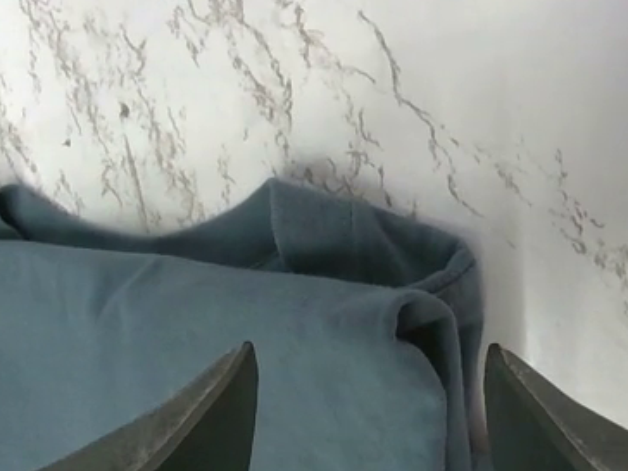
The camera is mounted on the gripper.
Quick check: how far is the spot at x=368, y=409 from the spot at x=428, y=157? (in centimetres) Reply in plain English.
The distance from the spot at x=368, y=409 to the spot at x=428, y=157 is 7.4 cm.
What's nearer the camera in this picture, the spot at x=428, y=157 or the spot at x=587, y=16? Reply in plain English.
In the depth comparison of the spot at x=428, y=157 and the spot at x=587, y=16, the closer one is the spot at x=587, y=16.
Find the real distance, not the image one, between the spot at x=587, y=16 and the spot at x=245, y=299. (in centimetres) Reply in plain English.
The spot at x=587, y=16 and the spot at x=245, y=299 sit about 12.3 cm from each other.
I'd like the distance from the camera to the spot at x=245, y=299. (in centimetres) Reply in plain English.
The spot at x=245, y=299 sits 20.6 cm from the camera.
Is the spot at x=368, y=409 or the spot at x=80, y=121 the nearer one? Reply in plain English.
Comparing how far the spot at x=368, y=409 and the spot at x=80, y=121 are from the camera, the nearer is the spot at x=368, y=409.
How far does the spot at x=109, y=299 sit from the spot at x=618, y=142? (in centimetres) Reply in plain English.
The estimated distance from the spot at x=109, y=299 to the spot at x=618, y=142 is 17.4 cm.
